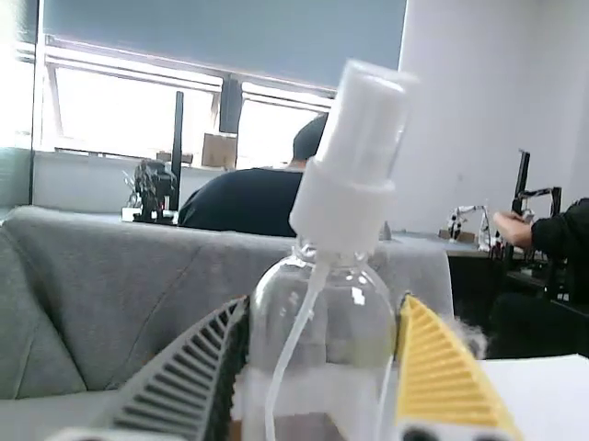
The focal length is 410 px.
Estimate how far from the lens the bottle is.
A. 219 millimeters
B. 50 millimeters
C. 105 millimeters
C

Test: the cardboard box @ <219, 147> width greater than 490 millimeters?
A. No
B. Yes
A

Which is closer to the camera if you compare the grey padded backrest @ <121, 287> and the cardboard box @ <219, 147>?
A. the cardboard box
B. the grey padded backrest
B

